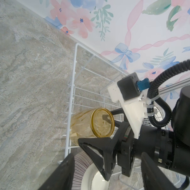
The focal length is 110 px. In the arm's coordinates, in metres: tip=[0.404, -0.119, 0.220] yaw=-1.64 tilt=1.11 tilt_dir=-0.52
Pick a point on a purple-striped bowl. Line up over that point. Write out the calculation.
Purple-striped bowl: pixel (83, 169)
Where the gripper would land: (43, 157)
Gap right in the picture ≈ 0.064 m
Gap up in the picture ≈ -0.021 m
Picture right, in the arm's axes = (cos(yaw), sin(yaw)) = (cos(-1.64), sin(-1.64)) = (-0.069, -0.998)
Picture up, in the arm's axes = (-sin(yaw), cos(yaw)) = (0.998, -0.069)
Move = gap right × picture right + gap up × picture up = 0.064 × (-0.069, -0.998) + (-0.021) × (0.998, -0.069) = (-0.025, -0.062) m
New position = tip + move = (0.404, -0.119) + (-0.025, -0.062) = (0.379, -0.181) m
Length of the move = √((-0.025)² + (-0.062)²) = 0.067 m
Lined up before moving (within 0.02 m)? 0.067 ≥ 0.02, so no
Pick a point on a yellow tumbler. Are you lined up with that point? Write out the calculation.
Yellow tumbler: pixel (90, 123)
Where the gripper would land: (43, 157)
Gap right in the picture ≈ 0.041 m
Gap up in the picture ≈ 0.056 m
Picture right, in the arm's axes = (cos(yaw), sin(yaw)) = (cos(-1.64), sin(-1.64)) = (-0.069, -0.998)
Picture up, in the arm's axes = (-sin(yaw), cos(yaw)) = (0.998, -0.069)
Move = gap right × picture right + gap up × picture up = 0.041 × (-0.069, -0.998) + 0.056 × (0.998, -0.069) = (0.053, -0.045) m
New position = tip + move = (0.404, -0.119) + (0.053, -0.045) = (0.457, -0.164) m
Length of the move = √(0.053² + (-0.045)²) = 0.070 m
Lined up (within 0.02 m)? 0.070 ≥ 0.02, so no
